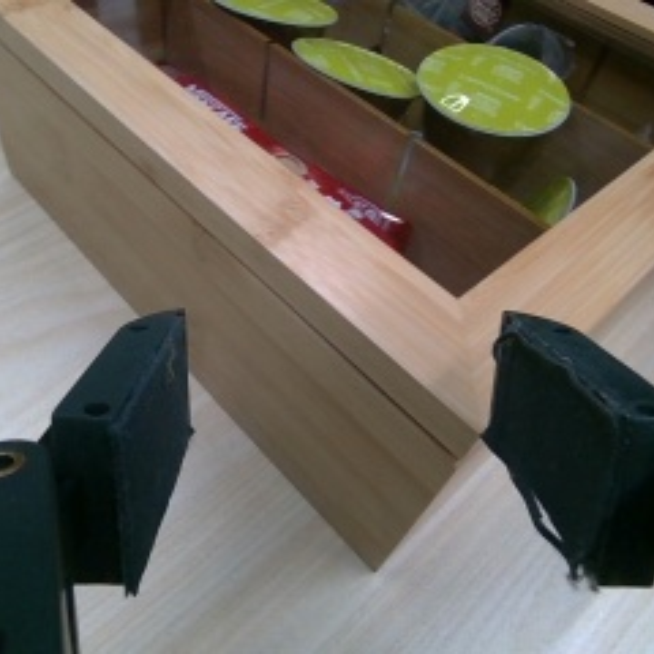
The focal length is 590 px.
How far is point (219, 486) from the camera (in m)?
0.188
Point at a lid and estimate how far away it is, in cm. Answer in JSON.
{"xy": [489, 88], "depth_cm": 20.2}
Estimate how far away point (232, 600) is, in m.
0.168
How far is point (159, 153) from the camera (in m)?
0.151
